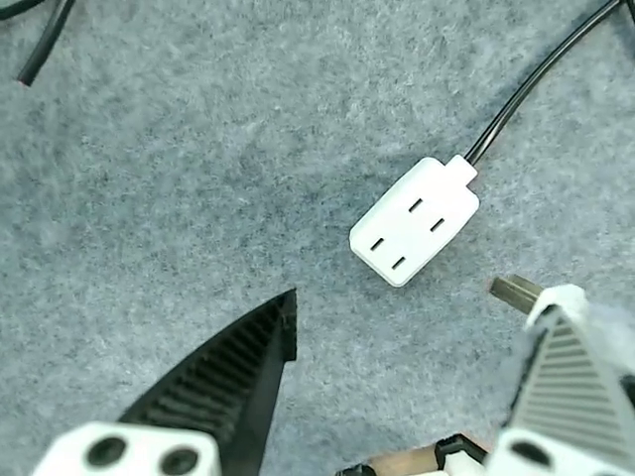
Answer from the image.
measured depth of the white plastic outlet socket located at (414, 221) = 18cm.
the spot at pixel (176, 217) depth = 20cm.
camera depth of the spot at pixel (122, 111) = 19cm.
closer one (the spot at pixel (57, 43), the spot at pixel (355, 430)) = The spot at pixel (57, 43).
range to the spot at pixel (162, 319) = 22cm.
the spot at pixel (162, 319)–the spot at pixel (355, 430) distance = 11cm.
the spot at pixel (240, 96) camera range = 18cm.
viewer distance to the spot at pixel (385, 181) = 19cm.
